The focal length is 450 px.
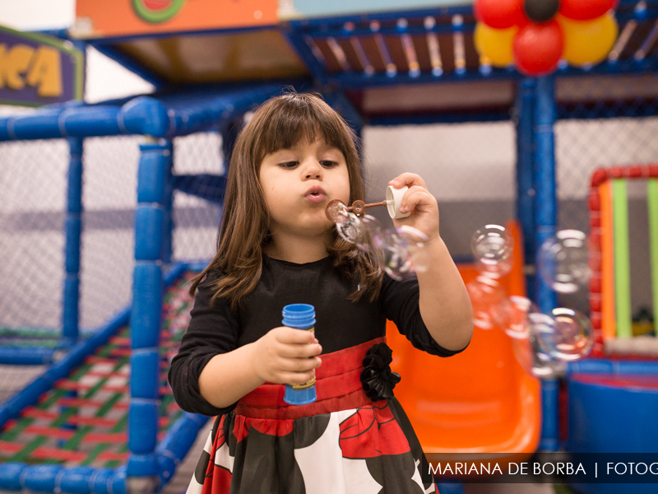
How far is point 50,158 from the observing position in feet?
13.9

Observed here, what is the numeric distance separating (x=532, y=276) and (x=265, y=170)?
2.52 m

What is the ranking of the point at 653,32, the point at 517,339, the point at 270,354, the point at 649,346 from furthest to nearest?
1. the point at 653,32
2. the point at 649,346
3. the point at 517,339
4. the point at 270,354

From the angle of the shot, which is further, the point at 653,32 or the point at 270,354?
the point at 653,32

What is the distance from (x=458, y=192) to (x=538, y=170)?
4.92 ft

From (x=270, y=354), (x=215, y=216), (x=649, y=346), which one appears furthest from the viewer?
(x=215, y=216)

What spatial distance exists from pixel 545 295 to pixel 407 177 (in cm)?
193

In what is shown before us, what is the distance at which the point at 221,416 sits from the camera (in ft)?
3.07

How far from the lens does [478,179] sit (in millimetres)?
3892

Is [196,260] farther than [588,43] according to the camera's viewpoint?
Yes

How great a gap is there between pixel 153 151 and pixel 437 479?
5.74 feet

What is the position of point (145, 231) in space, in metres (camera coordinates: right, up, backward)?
(-0.71, 0.06, -1.78)

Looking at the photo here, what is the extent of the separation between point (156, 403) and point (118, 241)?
279 cm

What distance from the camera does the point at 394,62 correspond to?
3.00 meters

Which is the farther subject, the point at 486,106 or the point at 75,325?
the point at 486,106

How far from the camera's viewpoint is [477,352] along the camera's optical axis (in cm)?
278

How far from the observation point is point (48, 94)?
117 inches

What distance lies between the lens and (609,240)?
2.16 metres

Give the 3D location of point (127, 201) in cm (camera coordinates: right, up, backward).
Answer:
(-185, 42, -424)

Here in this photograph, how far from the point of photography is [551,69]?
6.89 feet

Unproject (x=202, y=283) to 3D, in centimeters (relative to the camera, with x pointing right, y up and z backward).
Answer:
(-25, -7, -89)

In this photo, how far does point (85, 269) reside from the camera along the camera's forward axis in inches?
162

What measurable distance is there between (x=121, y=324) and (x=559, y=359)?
8.90 ft
